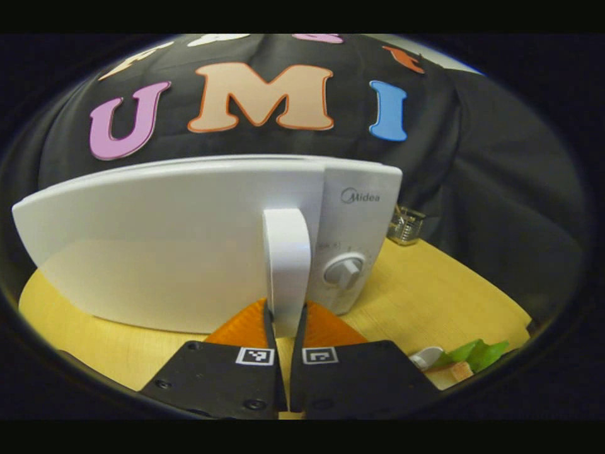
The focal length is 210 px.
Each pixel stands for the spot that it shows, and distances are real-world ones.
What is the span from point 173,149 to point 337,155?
429 millimetres

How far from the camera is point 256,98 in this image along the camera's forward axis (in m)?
0.380

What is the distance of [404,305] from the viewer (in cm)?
28.5

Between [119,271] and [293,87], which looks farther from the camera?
[293,87]

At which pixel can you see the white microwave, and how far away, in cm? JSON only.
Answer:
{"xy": [186, 252], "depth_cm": 11.6}

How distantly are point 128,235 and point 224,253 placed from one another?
0.072 m

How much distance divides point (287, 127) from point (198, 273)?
447 mm

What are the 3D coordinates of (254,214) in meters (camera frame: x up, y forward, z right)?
(0.009, 0.114, -0.027)

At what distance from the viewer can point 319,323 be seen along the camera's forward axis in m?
0.103

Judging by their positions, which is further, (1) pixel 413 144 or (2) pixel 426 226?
(2) pixel 426 226

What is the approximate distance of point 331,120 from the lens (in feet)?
1.486

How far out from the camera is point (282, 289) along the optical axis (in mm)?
106

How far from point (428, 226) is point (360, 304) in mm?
643

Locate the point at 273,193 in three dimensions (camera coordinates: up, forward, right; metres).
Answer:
(0.021, 0.110, -0.016)

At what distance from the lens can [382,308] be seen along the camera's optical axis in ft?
0.923

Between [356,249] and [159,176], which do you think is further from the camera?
[356,249]

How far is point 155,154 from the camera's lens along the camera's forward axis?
37.8 cm

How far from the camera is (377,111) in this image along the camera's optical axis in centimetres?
46.0
